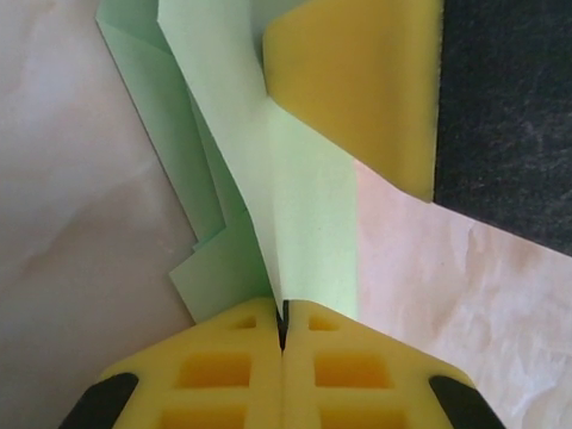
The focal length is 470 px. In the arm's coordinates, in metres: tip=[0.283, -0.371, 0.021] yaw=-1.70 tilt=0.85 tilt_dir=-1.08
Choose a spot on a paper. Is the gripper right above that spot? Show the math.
Paper: pixel (224, 274)
Going straight down, the gripper lands at: (268, 319)
Gap right in the picture ≈ -0.011 m
Gap up in the picture ≈ 0.011 m
Picture right, in the arm's axes = (cos(yaw), sin(yaw)) = (cos(-1.70), sin(-1.70)) = (-0.129, -0.992)
Picture up, in the arm's axes = (-sin(yaw), cos(yaw)) = (0.992, -0.129)
Move = gap right × picture right + gap up × picture up = -0.011 × (-0.129, -0.992) + 0.011 × (0.992, -0.129) = (0.012, 0.009) m
New position = tip + move = (0.283, -0.371) + (0.012, 0.009) = (0.295, -0.362) m
Length of the move = √(0.012² + 0.009²) = 0.015 m
Lined up (within 0.02 m)? 0.015 < 0.02, so yes
